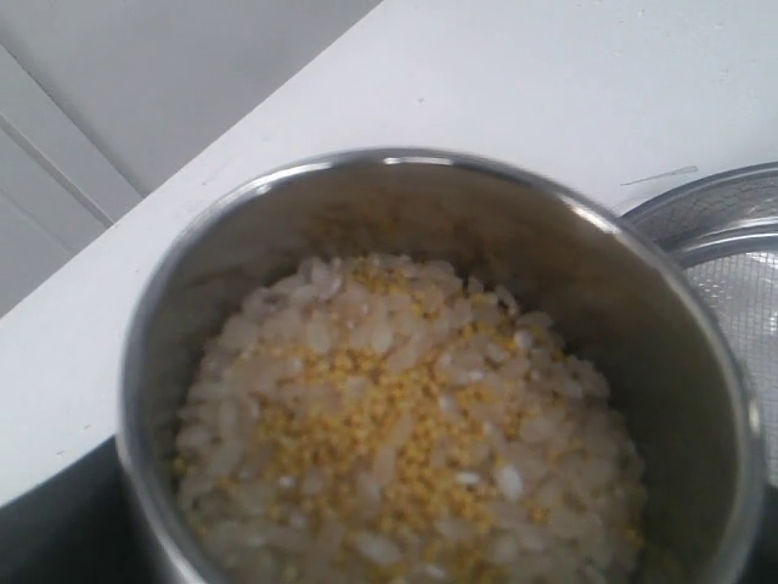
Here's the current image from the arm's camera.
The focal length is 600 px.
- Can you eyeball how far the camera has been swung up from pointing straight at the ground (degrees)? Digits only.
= 36
